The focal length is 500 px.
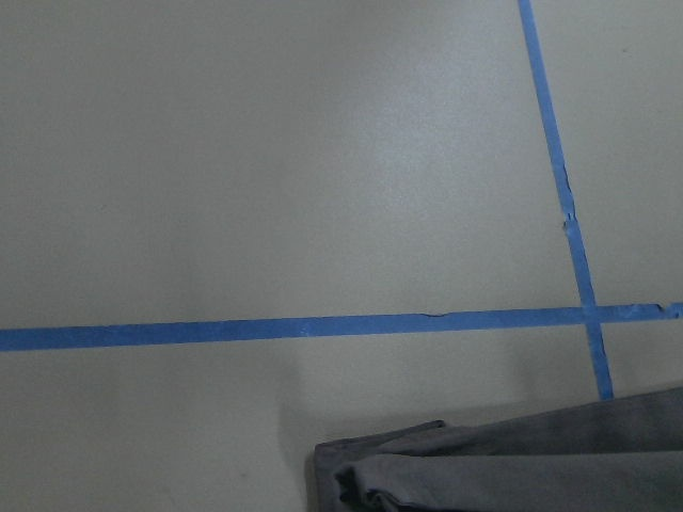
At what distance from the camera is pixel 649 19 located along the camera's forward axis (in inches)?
14.37

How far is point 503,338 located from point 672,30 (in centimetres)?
28.2

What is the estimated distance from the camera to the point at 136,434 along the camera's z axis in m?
0.228

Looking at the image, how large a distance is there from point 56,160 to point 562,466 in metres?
0.305

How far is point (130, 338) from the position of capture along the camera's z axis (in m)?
0.238

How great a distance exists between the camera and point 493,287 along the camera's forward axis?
11.08 inches

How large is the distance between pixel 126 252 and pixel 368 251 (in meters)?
0.125

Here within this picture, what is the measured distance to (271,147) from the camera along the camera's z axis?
27.8 centimetres

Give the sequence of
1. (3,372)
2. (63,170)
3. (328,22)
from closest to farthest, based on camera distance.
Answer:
(3,372)
(63,170)
(328,22)

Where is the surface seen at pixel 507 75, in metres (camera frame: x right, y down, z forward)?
(0.108, -0.120, 0.325)

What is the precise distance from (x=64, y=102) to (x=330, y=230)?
0.157 m

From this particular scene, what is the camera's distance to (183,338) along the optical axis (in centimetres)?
24.2

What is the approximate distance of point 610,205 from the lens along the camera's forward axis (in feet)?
1.026

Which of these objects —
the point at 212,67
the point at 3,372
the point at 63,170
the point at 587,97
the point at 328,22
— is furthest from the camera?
the point at 587,97

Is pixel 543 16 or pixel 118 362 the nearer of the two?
pixel 118 362

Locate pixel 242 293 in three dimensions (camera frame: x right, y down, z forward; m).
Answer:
(-0.051, 0.018, 0.254)

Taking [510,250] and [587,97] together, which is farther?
[587,97]

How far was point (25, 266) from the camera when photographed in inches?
9.38

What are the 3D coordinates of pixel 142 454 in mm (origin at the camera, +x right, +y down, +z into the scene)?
(-91, 89, 226)

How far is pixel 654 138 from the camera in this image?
1.100 feet

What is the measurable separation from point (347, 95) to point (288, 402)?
7.04 inches

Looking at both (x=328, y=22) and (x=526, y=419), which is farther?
(x=328, y=22)

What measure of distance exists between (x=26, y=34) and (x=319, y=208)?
0.186 metres
